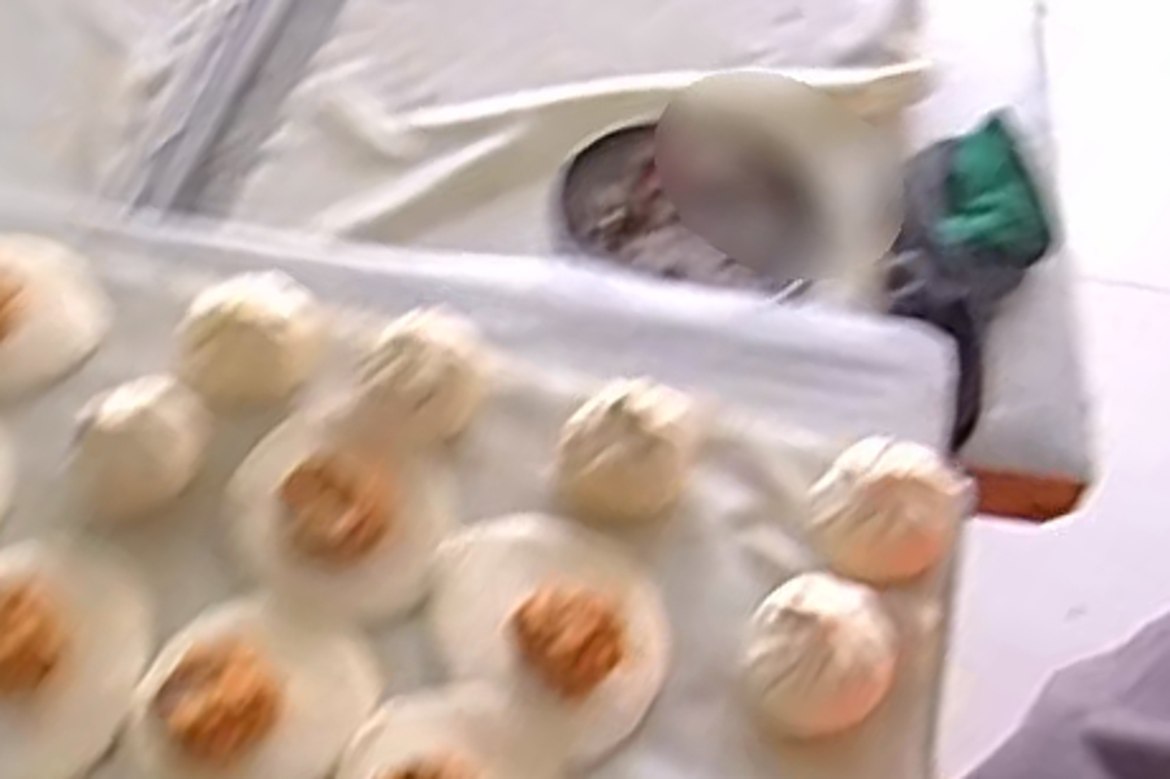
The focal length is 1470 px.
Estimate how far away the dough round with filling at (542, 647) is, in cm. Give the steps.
Opposite edges: (442, 542), (653, 701)
Physical size ~ 10.6 cm
Size in the image = sqrt((653 - 442)**2 + (701 - 542)**2) = 264 px
Distance = focal length * physical size / size in the image = 1470 * 10.6 / 264 = 59.0 cm
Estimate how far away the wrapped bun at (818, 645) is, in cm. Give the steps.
Opposite edges: (818, 571), (818, 738)
Physical size ~ 6.4 cm
Size in the image = 738 - 571 = 167 px
Distance = focal length * physical size / size in the image = 1470 * 6.4 / 167 = 56.3 cm
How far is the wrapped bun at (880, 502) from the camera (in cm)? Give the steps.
Opposite edges: (807, 509), (970, 509)
Physical size ~ 6.7 cm
Size in the image = 970 - 807 = 163 px
Distance = focal length * physical size / size in the image = 1470 * 6.7 / 163 = 60.4 cm
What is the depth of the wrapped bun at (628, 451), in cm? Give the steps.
Opposite edges: (557, 452), (698, 451)
Physical size ~ 5.9 cm
Size in the image = sqrt((698 - 557)**2 + (452 - 451)**2) = 141 px
Distance = focal length * physical size / size in the image = 1470 * 5.9 / 141 = 61.5 cm
